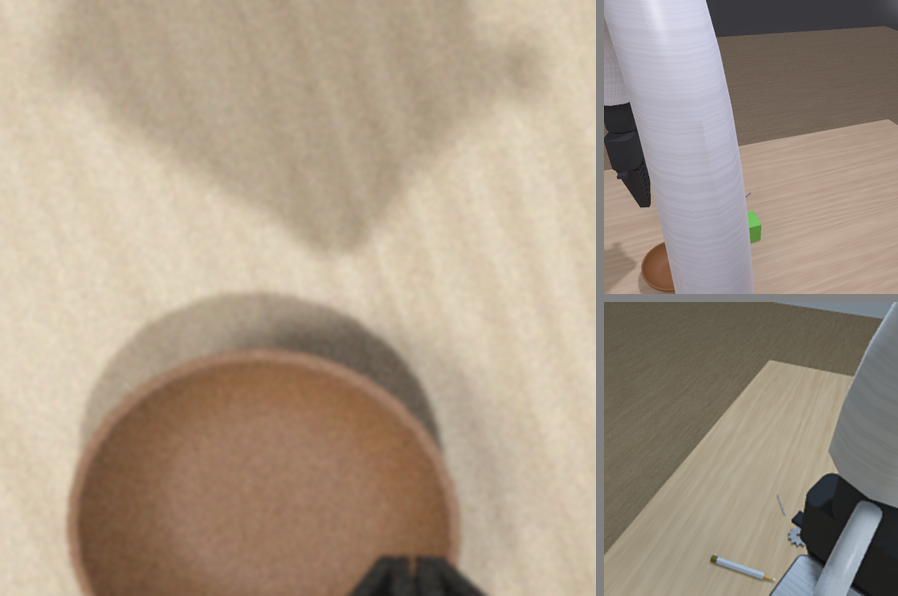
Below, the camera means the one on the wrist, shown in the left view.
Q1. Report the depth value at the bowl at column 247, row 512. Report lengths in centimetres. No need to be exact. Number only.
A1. 29

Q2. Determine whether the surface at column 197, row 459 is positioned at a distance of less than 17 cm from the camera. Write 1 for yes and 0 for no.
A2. 0

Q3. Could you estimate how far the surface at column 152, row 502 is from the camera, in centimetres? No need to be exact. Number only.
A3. 29

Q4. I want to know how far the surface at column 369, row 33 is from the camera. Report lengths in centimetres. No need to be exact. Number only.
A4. 26

